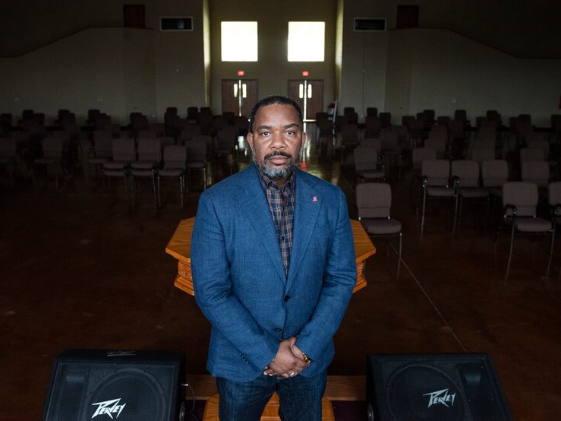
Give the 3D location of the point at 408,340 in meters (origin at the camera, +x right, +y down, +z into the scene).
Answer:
(1.05, 1.07, 4.26)

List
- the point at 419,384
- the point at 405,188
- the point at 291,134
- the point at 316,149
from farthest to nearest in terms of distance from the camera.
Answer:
the point at 316,149 → the point at 405,188 → the point at 419,384 → the point at 291,134

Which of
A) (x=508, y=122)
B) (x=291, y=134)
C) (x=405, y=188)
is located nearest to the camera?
(x=291, y=134)

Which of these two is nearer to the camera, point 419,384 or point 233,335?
point 233,335

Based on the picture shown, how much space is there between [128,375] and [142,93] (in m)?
17.1

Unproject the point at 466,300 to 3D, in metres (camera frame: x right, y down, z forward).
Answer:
(1.79, 0.86, 5.00)

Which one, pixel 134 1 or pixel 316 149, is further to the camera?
pixel 134 1

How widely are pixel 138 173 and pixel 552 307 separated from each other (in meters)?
6.50

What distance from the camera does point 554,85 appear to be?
1787 centimetres

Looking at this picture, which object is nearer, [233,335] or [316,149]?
[233,335]

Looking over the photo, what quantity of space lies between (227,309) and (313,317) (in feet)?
1.16

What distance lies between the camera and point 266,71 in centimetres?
2045

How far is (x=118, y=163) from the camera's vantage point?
917 centimetres

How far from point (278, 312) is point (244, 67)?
19321mm

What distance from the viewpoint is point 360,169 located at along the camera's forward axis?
892 cm

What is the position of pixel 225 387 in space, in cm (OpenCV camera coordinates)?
(-23, 73, 214)

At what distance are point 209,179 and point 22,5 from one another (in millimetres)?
13703

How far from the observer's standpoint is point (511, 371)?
3.81 m

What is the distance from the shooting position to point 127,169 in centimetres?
907

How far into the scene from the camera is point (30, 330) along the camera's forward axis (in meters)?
4.29

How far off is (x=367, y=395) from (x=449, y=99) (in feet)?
55.2

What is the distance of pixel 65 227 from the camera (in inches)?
278

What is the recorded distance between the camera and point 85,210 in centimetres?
793
